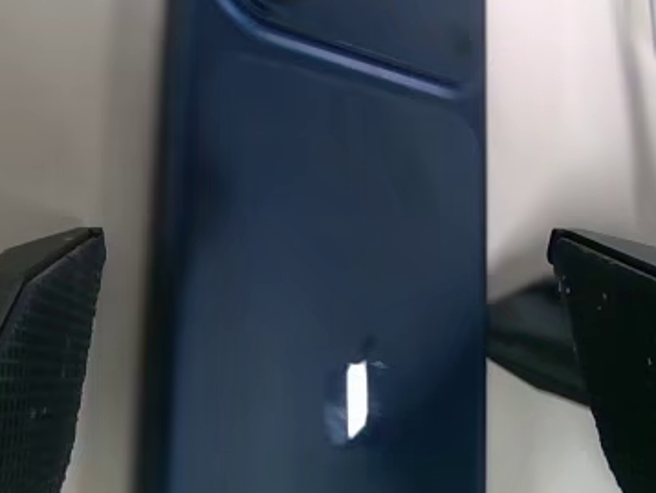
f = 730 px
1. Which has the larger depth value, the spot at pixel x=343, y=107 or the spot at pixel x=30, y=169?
The spot at pixel x=343, y=107, by depth.
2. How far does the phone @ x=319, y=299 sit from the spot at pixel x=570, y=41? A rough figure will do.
Around 12cm.
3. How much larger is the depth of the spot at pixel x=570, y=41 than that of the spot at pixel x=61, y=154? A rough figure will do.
10cm farther.
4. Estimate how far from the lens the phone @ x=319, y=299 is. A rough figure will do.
Looks like 12cm.
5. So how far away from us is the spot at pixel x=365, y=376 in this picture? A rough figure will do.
It's roughly 13cm from the lens.
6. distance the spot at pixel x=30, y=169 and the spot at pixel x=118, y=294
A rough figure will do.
They're about 2cm apart.
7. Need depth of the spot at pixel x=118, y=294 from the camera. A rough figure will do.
Somewhere near 11cm.
